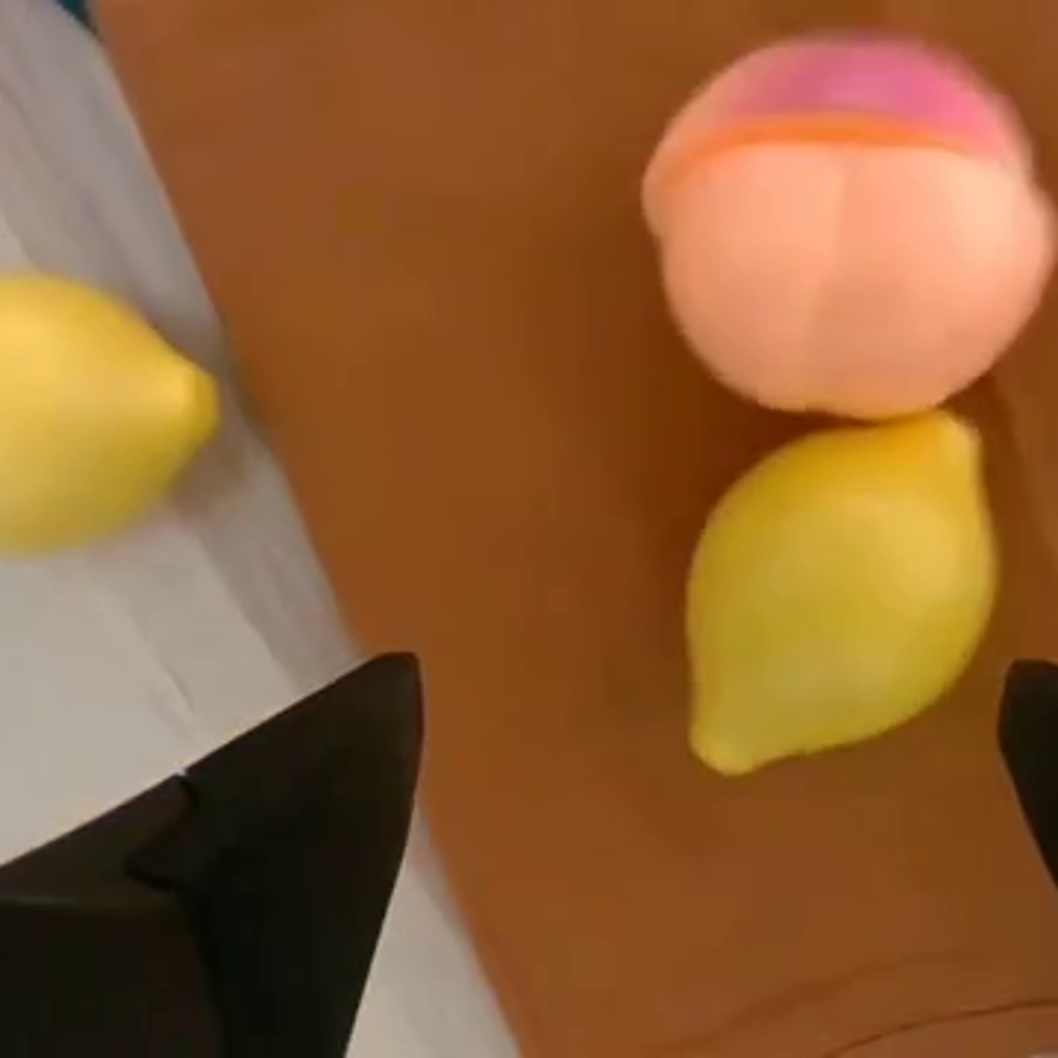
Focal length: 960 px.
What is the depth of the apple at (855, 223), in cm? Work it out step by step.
Physical size: about 5.0 cm
Edges: (661, 276), (1035, 175)
Size in the image = sqrt((1035 - 661)^2 + (276 - 175)^2) = 387 px
Distance from the camera = focal length * physical size / size in the image = 960 * 5.0 / 387 = 12.4 cm
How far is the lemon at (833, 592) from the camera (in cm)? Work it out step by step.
Physical size: about 4.6 cm
Edges: (685, 619), (998, 564)
Size in the image = sqrt((998 - 685)^2 + (619 - 564)^2) = 318 px
Distance from the camera = focal length * physical size / size in the image = 960 * 4.6 / 318 = 13.9 cm
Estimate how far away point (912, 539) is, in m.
0.13
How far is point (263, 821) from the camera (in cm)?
6.8
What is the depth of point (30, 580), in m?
0.17
